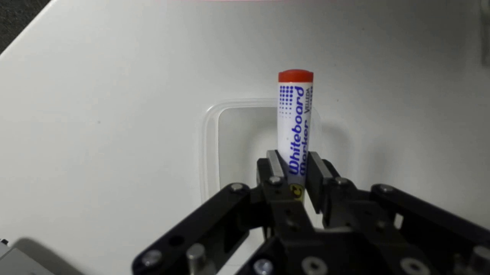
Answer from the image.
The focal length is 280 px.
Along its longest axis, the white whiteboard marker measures sixty-six millimetres.
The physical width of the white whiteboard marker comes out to nineteen millimetres.
